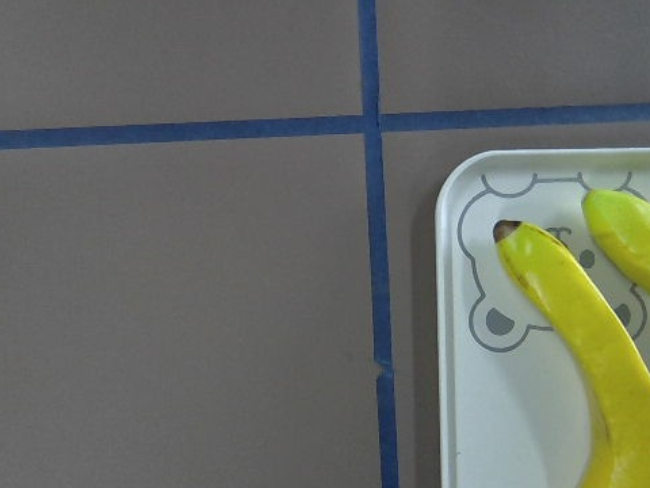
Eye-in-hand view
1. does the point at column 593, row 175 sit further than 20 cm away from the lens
Yes.
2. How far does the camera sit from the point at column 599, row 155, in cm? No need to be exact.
Approx. 36 cm.
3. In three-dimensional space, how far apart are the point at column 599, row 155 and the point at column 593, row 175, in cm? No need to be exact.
Approx. 1 cm.
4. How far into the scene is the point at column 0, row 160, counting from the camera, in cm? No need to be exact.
Approx. 33 cm.
